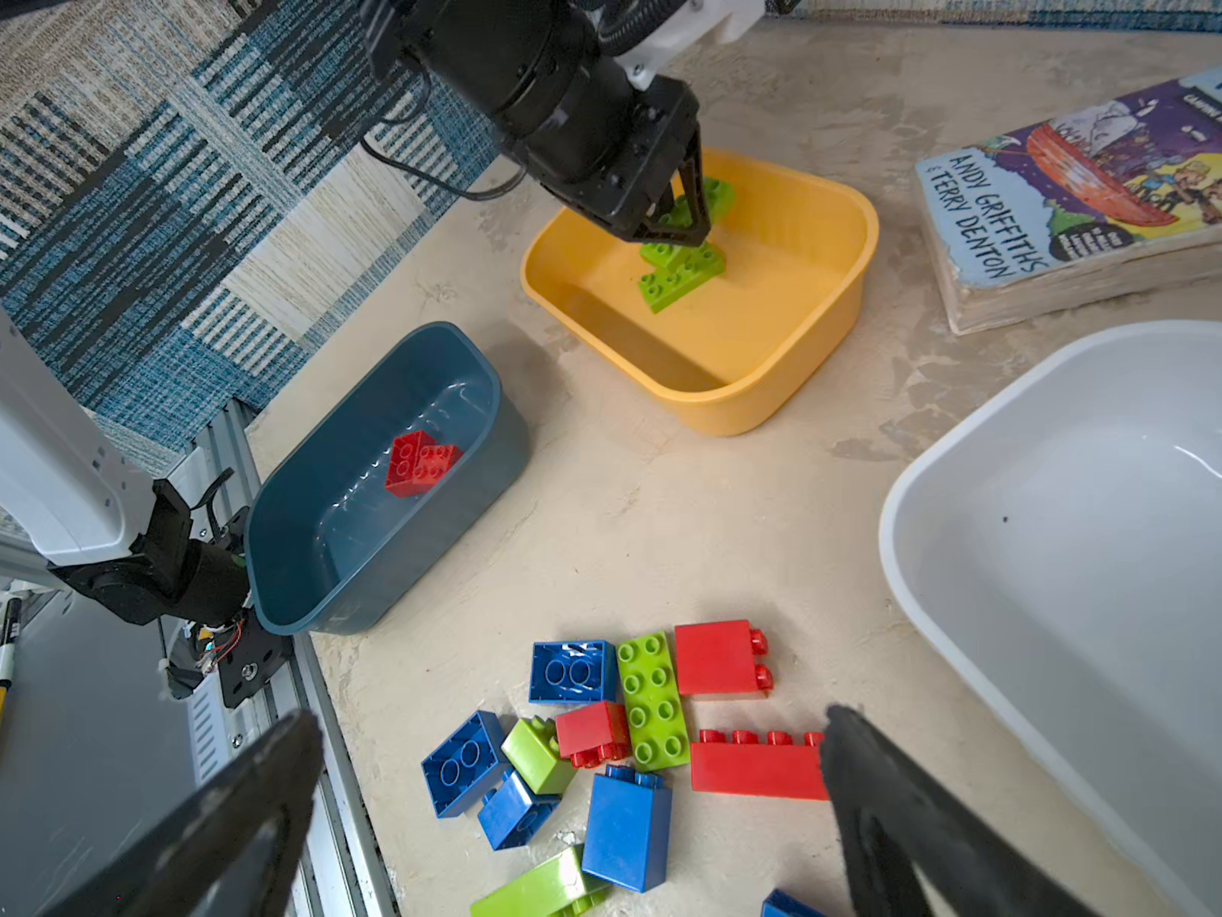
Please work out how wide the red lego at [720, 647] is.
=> Approx. 4.0cm
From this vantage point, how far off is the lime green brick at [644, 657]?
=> Approx. 30.2cm
